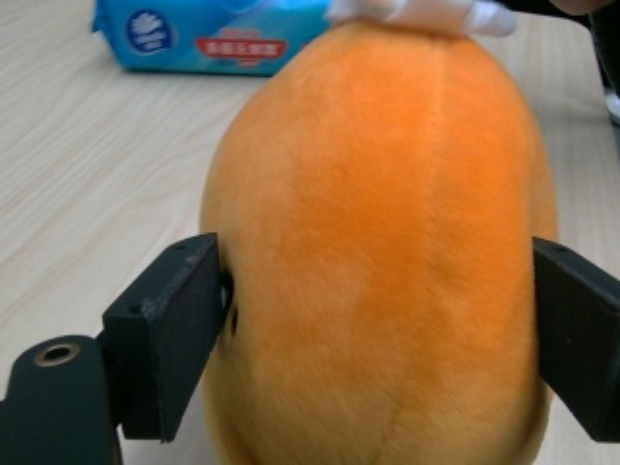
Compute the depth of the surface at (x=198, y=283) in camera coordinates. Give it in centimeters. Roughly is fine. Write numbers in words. Eight centimetres.
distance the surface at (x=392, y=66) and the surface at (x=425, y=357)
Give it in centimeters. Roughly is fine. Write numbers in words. Five centimetres.
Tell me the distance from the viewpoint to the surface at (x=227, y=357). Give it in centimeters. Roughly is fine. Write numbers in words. Eight centimetres.
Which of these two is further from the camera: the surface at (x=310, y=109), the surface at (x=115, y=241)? The surface at (x=115, y=241).
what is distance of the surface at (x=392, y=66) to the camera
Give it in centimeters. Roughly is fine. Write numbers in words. Eight centimetres.
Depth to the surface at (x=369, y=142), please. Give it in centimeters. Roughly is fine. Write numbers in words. Seven centimetres.
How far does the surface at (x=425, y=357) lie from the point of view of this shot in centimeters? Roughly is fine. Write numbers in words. Seven centimetres.
